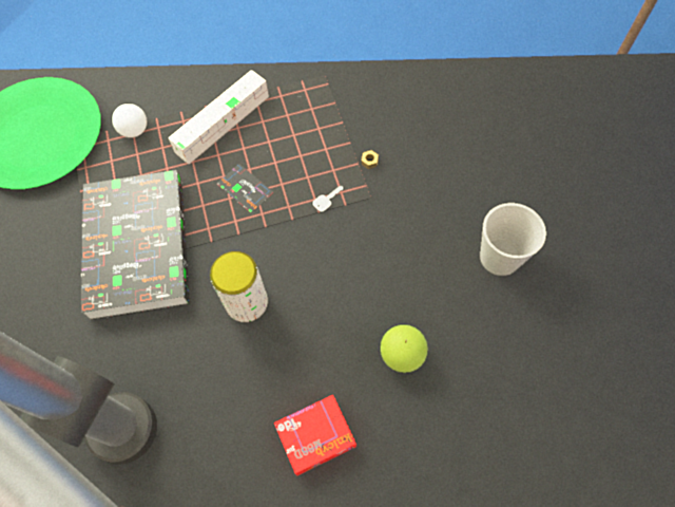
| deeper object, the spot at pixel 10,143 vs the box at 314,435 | The spot at pixel 10,143 |
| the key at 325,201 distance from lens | 40.3 inches |
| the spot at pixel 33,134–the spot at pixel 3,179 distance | 4.1 inches |
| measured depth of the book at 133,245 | 37.8 inches |
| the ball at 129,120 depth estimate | 41.2 inches |
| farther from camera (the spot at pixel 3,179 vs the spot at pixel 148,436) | The spot at pixel 3,179 |
